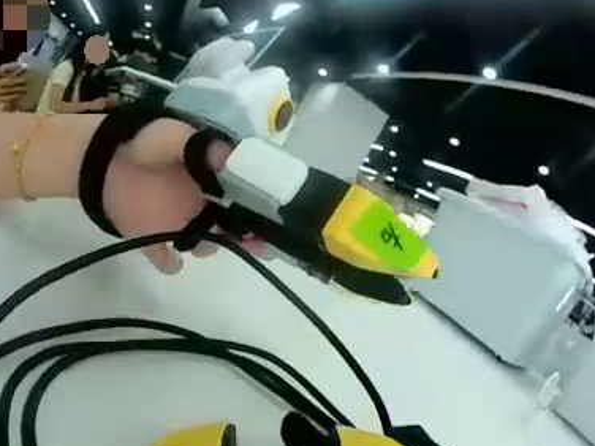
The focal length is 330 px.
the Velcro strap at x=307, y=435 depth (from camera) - 14.1 cm
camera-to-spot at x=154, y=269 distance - 23.7 cm
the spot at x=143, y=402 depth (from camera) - 11.3 cm
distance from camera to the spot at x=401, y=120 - 546.9 cm
